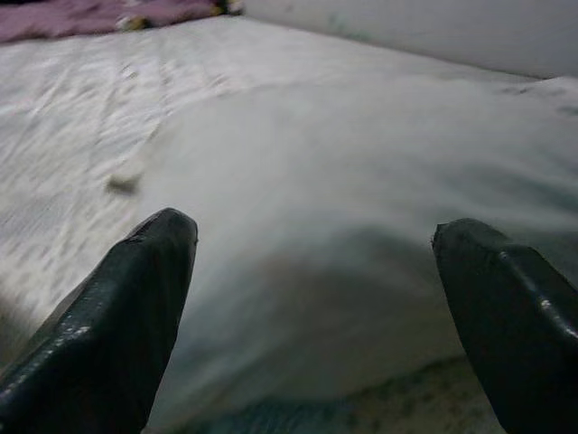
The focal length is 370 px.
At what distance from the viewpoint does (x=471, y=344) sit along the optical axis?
8.3 centimetres

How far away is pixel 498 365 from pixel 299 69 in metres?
0.959

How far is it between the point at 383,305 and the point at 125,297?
0.154 m

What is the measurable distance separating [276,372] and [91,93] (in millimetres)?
689

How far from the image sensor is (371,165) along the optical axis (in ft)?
0.729

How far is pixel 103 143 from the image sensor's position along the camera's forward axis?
529 millimetres

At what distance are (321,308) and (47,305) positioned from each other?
246mm

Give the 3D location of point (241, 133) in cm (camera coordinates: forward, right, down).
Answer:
(26.2, -3.4, -5.7)

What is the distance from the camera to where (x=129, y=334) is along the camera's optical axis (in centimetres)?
6.2

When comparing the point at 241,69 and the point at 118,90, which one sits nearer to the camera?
the point at 118,90

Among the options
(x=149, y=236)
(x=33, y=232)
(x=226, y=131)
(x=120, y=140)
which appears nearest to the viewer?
(x=149, y=236)

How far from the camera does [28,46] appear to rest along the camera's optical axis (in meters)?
0.902

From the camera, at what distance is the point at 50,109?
60.8 centimetres

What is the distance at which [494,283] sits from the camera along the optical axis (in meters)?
0.073

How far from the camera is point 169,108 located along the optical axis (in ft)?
2.160

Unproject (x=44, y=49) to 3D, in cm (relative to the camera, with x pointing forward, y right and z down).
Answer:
(89.8, -60.0, -40.2)

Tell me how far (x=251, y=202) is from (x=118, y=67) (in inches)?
31.59

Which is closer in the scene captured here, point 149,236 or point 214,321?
point 149,236

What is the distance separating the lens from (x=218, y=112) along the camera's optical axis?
31.1cm

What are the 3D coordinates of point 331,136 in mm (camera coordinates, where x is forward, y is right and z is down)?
(245, 28, -51)

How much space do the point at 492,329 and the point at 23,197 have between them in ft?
1.571

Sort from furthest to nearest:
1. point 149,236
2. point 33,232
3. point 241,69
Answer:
point 241,69 > point 33,232 > point 149,236
